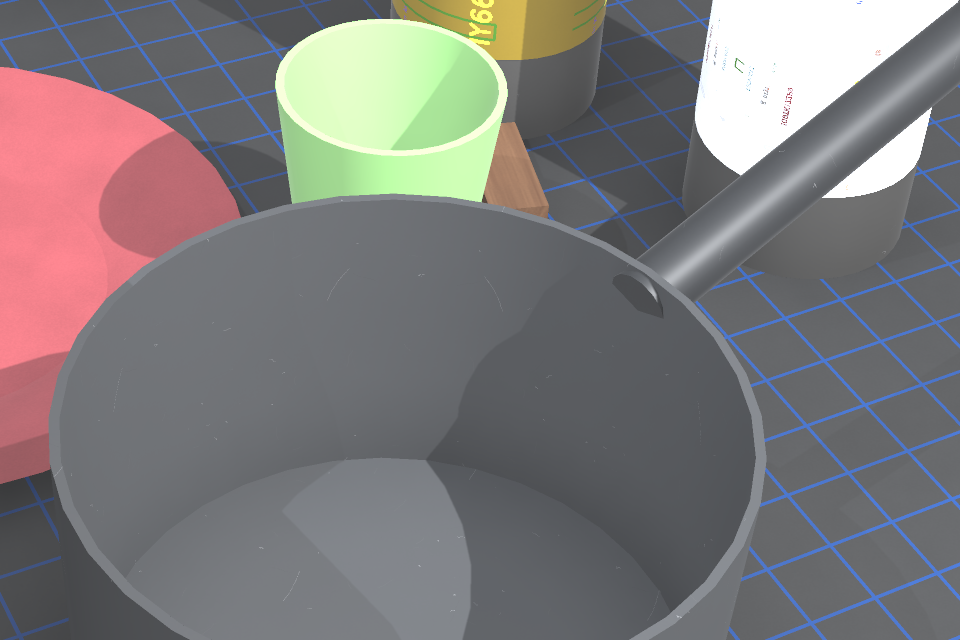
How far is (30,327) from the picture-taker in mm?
816

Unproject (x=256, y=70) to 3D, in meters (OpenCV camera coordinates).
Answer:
(-0.093, -0.104, 0.950)

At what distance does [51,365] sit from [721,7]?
0.274 meters

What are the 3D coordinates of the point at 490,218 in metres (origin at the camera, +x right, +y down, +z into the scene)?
(0.003, -0.032, 0.709)

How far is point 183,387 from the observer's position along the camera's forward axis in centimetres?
71.6

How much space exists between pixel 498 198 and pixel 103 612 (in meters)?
0.321

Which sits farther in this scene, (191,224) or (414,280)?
(191,224)

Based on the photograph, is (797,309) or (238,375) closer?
(238,375)

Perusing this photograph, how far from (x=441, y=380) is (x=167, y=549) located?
0.346ft

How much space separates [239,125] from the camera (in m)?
0.921

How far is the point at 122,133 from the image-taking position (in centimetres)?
88.8

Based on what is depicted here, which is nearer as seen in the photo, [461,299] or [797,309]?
[461,299]

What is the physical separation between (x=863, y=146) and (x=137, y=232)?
281mm

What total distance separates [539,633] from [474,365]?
91mm

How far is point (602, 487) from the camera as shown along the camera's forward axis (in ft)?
2.463

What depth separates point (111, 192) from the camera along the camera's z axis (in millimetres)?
869

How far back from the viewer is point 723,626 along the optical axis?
0.630 meters

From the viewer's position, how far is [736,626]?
0.738 meters

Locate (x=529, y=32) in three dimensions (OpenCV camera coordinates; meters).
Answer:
(0.019, -0.113, 0.891)

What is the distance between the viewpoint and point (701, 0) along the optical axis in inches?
39.83

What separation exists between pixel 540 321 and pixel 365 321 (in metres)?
0.058
